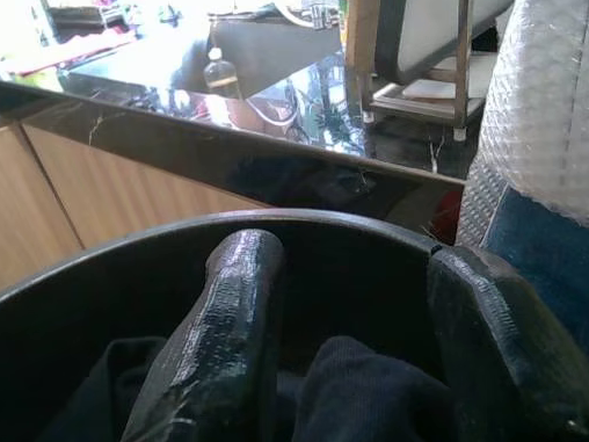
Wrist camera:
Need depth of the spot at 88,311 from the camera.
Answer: Seen from the camera, the spot at 88,311 lies at a depth of 24.7 centimeters.
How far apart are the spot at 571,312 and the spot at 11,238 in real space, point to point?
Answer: Taking depth into account, the spot at 571,312 and the spot at 11,238 are 107.3 centimeters apart.
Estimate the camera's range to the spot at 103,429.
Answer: The camera is separated from the spot at 103,429 by 24.0 centimeters.
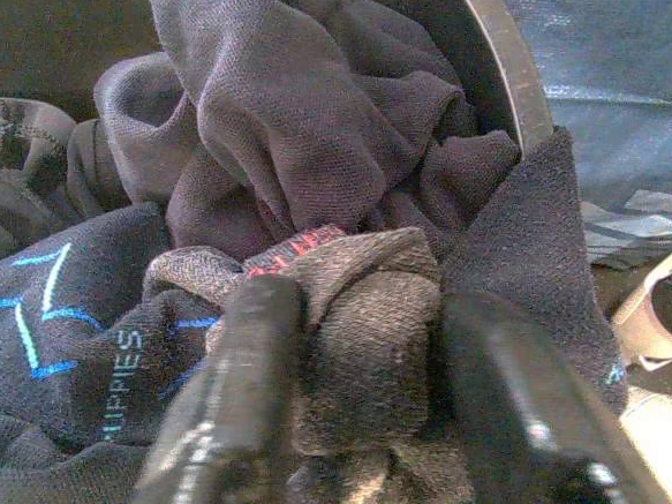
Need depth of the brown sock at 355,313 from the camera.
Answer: Seen from the camera, the brown sock at 355,313 lies at a depth of 9.2 centimeters.
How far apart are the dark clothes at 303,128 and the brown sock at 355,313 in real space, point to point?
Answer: Taking depth into account, the dark clothes at 303,128 and the brown sock at 355,313 are 5.2 centimeters apart.
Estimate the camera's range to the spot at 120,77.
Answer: The camera is separated from the spot at 120,77 by 15.4 centimeters.
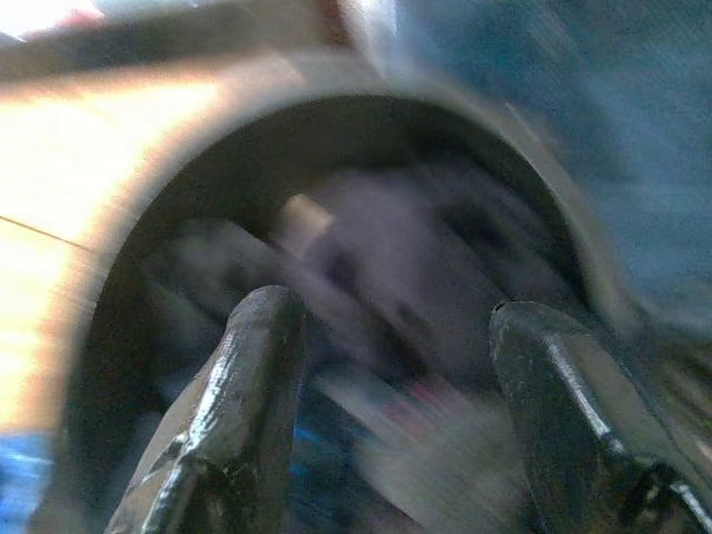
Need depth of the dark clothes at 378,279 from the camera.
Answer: Seen from the camera, the dark clothes at 378,279 lies at a depth of 20.0 centimeters.
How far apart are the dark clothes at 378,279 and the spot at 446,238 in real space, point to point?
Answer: Taking depth into account, the dark clothes at 378,279 and the spot at 446,238 are 3.5 centimeters apart.
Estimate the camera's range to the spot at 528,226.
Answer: The camera is separated from the spot at 528,226 by 20.5 centimeters.
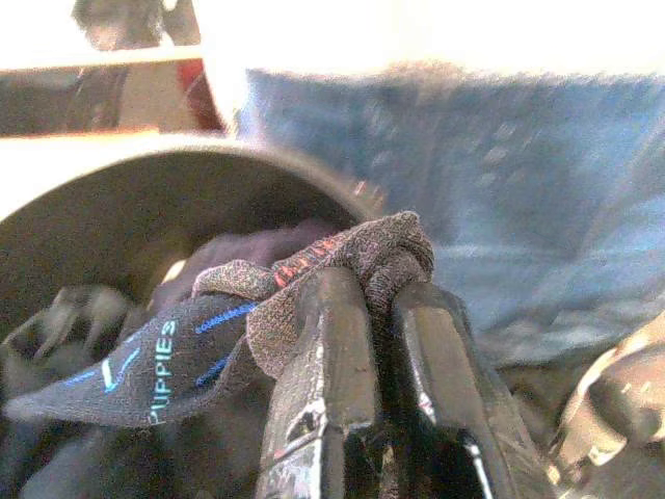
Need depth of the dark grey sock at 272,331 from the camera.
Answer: Seen from the camera, the dark grey sock at 272,331 lies at a depth of 10.3 centimeters.
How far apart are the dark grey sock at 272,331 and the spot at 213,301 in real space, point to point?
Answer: Taking depth into account, the dark grey sock at 272,331 and the spot at 213,301 are 3.6 centimeters apart.
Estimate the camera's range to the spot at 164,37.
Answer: The camera is separated from the spot at 164,37 by 40.5 centimeters.
